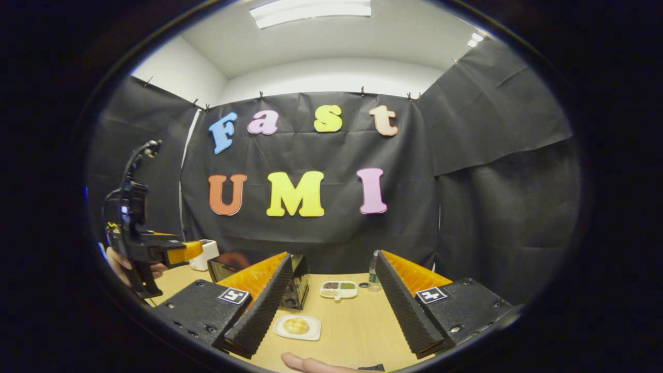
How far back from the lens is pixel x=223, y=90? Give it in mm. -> 1352
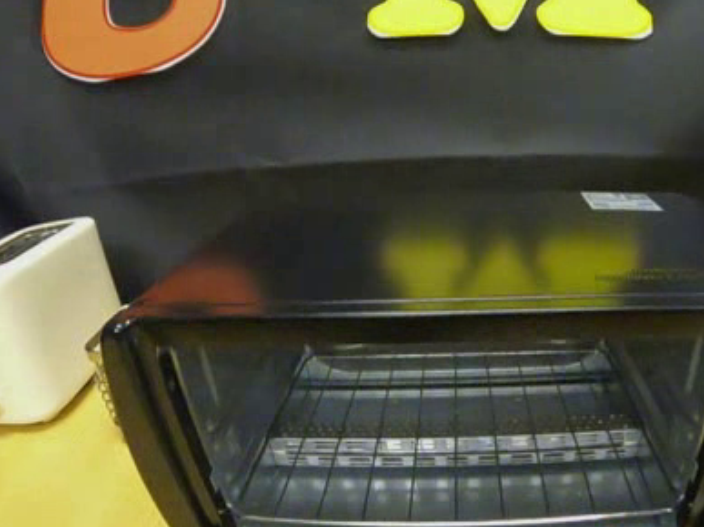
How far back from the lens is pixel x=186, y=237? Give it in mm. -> 701
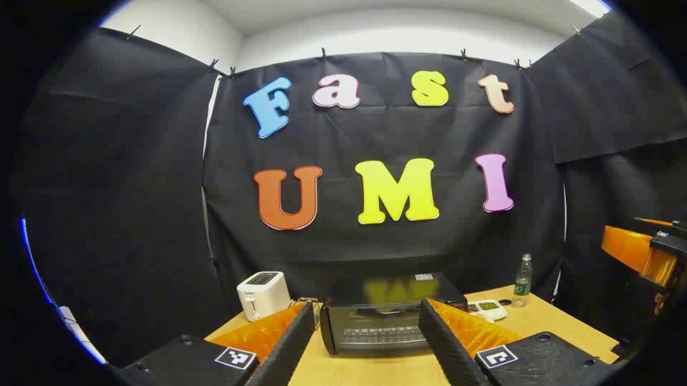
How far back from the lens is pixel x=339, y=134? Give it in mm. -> 954
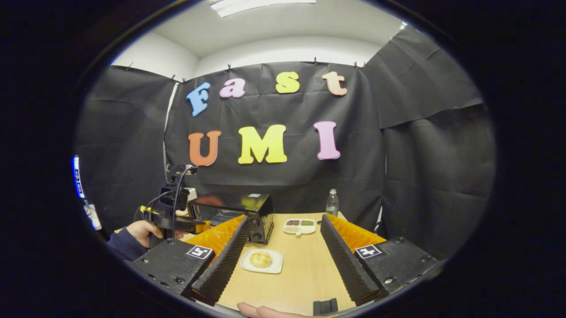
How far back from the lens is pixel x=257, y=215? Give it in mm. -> 462
